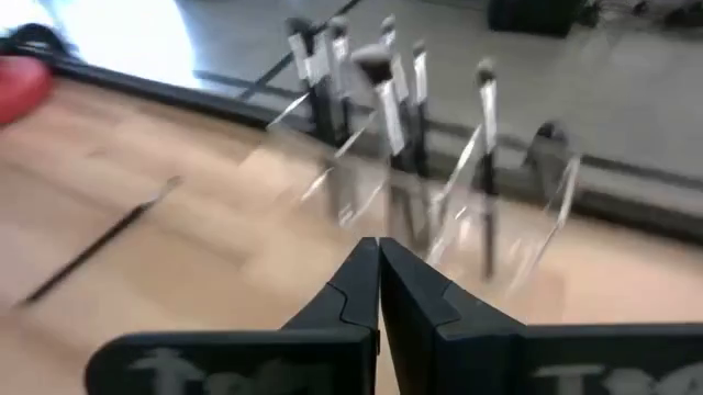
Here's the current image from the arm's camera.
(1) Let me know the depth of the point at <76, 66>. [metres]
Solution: Approximately 0.460 metres.
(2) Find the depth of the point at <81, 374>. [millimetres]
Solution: About 217 millimetres from the camera.
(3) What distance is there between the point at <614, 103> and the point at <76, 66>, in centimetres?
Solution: Around 207.5 centimetres.
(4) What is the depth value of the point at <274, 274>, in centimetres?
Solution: Depth: 25.5 centimetres.
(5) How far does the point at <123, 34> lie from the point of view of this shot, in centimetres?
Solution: About 261.0 centimetres from the camera.
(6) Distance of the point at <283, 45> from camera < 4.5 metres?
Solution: yes
